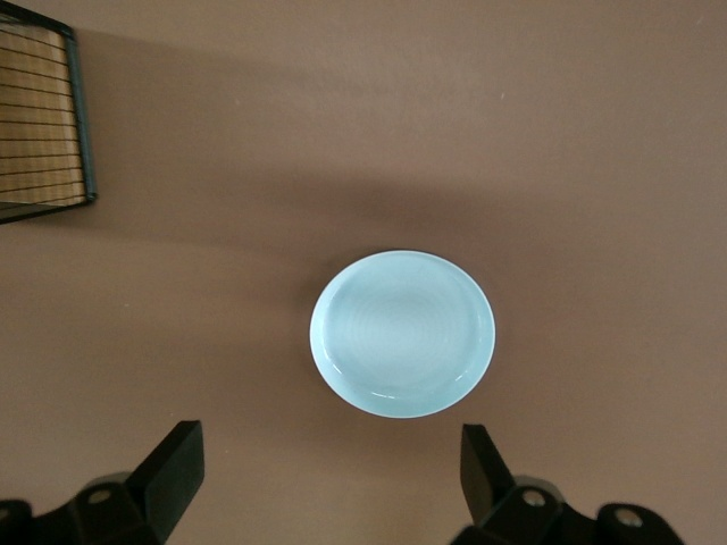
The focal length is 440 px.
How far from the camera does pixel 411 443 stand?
503 mm

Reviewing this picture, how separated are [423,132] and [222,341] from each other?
300 mm

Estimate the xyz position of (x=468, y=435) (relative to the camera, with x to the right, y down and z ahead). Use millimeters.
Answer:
(33, 51, 139)

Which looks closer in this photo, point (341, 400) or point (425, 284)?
point (425, 284)

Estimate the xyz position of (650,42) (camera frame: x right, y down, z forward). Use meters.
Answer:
(0.240, -0.196, 0.368)

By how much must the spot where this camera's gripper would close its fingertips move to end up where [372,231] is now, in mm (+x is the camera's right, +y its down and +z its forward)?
(16, -102, 268)

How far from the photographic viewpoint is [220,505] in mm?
544

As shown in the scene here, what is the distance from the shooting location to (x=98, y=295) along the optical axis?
46.8 cm

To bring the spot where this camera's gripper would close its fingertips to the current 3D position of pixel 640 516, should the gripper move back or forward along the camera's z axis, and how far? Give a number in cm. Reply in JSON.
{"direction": "back", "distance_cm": 7.0}

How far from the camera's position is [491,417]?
1.596 feet

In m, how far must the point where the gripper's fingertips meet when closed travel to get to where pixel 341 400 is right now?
0.337

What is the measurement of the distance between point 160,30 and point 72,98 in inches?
4.18

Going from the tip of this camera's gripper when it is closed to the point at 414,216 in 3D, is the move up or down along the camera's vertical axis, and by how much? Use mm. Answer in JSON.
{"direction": "up", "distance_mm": 116}

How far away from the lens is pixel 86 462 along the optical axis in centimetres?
53.6

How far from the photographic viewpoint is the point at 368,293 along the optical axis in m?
0.446

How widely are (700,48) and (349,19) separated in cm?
29.8

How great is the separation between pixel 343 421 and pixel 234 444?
0.134 meters

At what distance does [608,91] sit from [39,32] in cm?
50.0

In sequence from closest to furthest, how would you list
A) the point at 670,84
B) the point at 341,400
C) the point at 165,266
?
the point at 670,84 → the point at 165,266 → the point at 341,400

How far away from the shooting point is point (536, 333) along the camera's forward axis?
45.3 cm

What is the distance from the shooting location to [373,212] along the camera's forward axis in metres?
0.426

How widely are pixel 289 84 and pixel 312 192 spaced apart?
98 millimetres

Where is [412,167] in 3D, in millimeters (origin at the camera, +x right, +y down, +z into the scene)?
(43, -100, 411)

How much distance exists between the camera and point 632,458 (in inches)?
19.30

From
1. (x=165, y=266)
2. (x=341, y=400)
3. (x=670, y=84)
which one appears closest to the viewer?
(x=670, y=84)

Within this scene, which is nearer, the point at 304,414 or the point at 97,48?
the point at 97,48

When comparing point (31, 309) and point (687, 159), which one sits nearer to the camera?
point (687, 159)
